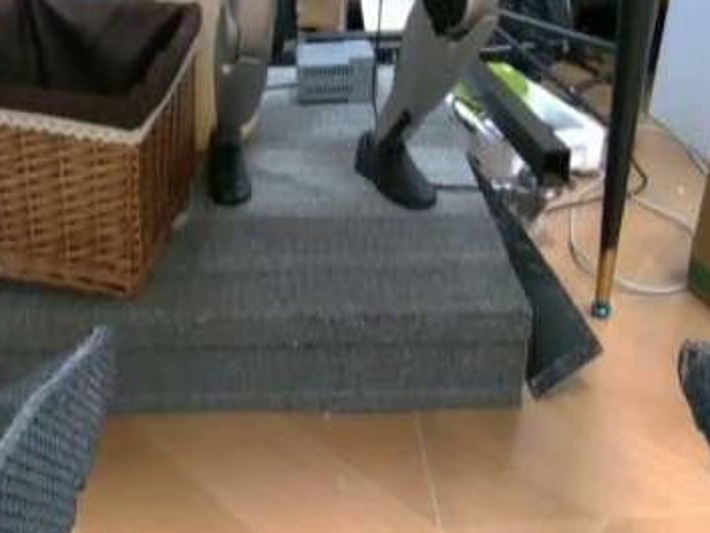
### Distance of the point at x=481, y=248 from the lens?
1.01 metres

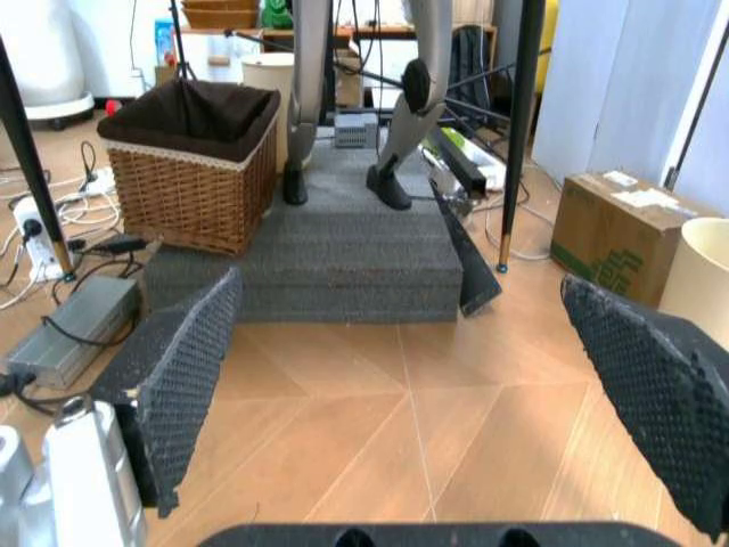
### Distance of the point at x=65, y=100 from the lens?
2.05 metres

